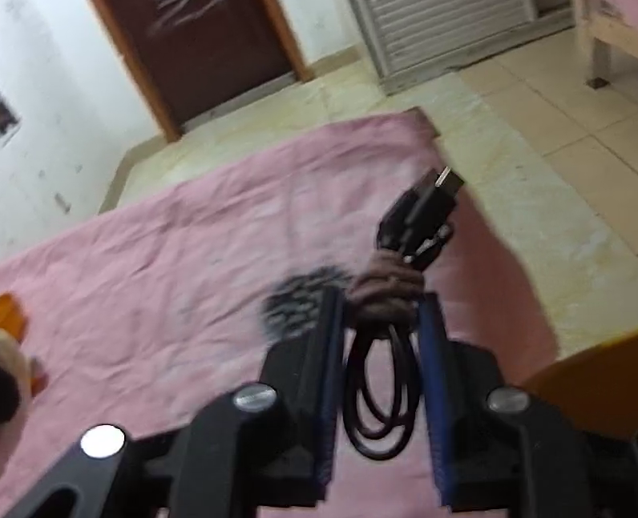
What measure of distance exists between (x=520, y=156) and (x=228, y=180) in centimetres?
130.1

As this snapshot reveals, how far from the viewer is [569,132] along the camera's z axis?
1394 mm

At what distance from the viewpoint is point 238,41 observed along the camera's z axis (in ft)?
8.04

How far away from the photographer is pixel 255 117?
246.2 centimetres

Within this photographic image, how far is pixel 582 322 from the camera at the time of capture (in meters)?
0.96

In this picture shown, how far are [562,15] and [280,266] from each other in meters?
2.21

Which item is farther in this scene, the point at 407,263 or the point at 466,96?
the point at 466,96

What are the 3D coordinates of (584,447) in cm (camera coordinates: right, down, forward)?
(4.3, 3.3, 7.0)

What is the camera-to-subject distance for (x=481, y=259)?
0.28 m

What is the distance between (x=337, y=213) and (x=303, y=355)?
0.19m

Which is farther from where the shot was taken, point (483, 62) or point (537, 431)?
point (483, 62)

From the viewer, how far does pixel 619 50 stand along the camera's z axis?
53.75 inches

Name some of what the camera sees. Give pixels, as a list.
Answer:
- coiled black cable (382,391)

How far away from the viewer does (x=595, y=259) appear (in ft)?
3.45

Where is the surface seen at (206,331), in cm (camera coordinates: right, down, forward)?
(-6.0, 3.9, 25.6)

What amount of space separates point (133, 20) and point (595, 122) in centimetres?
227.5

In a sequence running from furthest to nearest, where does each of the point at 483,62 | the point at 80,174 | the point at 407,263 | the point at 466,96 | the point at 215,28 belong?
1. the point at 215,28
2. the point at 80,174
3. the point at 483,62
4. the point at 466,96
5. the point at 407,263

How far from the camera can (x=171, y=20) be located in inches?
91.71
